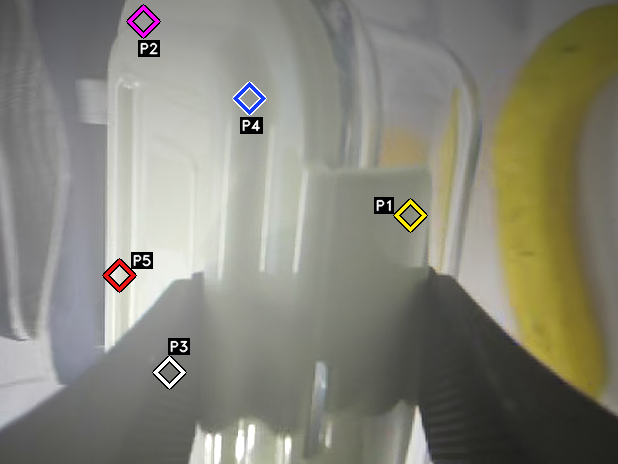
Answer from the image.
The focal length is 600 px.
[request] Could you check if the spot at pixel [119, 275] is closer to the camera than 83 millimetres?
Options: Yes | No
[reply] No
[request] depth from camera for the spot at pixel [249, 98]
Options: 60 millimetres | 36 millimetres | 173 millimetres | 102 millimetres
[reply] 102 millimetres
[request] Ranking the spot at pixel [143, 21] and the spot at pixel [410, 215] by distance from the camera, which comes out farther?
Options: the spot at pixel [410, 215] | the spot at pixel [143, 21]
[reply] the spot at pixel [143, 21]
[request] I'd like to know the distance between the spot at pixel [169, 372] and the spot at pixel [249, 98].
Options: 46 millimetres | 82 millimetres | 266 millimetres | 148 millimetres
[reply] 46 millimetres
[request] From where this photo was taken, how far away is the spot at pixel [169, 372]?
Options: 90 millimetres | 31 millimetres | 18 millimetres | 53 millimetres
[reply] 90 millimetres
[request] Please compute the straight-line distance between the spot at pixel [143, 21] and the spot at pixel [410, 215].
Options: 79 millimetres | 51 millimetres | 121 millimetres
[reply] 79 millimetres
